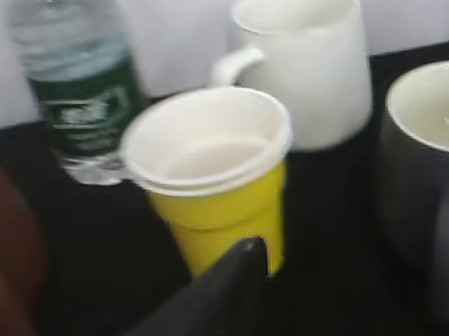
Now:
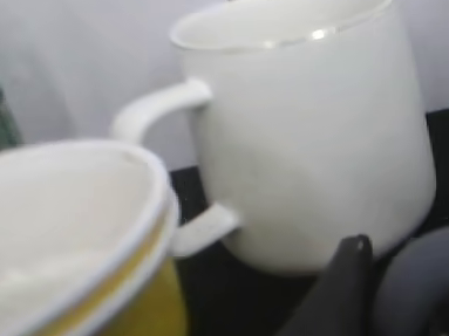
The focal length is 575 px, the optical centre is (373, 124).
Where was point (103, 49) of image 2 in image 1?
[165, 9]
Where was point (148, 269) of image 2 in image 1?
[291, 142]
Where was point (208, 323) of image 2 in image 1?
hidden
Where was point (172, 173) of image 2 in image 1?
hidden
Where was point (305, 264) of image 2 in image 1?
[306, 146]
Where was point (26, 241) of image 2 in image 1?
[208, 131]
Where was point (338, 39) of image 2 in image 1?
[332, 32]
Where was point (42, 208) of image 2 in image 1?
[215, 117]
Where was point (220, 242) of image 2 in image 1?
hidden
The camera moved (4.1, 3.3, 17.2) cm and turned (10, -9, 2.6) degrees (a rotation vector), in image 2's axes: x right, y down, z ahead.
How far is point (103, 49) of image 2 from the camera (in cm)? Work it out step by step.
Same point in image 1: (165, 9)
Lens distortion: small
With the camera's turn undone = (165, 9) rotated by (-10, 9, -2.6) degrees = (263, 121)
Parallax in x = 263 - 103 = 160 px
Pixels from centre = 263 - 373 = -110 px
Depth = (focal length · move right - pixels from centre · move ahead) / parallax = (575 · 4.1 - (-110) · 17.2) / 160 = (2357.5 - (-1892)) / 160 = 4249.5 / 160 = 26.6 cm
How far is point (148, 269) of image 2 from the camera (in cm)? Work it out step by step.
Same point in image 1: (291, 142)
Lens distortion: small
With the camera's turn undone = (291, 142) rotated by (-10, 9, -2.6) degrees = (385, 245)
Parallax in x = 385 - 148 = 237 px
Pixels from centre = 385 - 373 = 12 px
Depth = (focal length · move right - pixels from centre · move ahead) / parallax = (575 · 4.1 - 12 · 17.2) / 237 = (2357.5 - 206.4) / 237 = 2151.1 / 237 = 9.1 cm
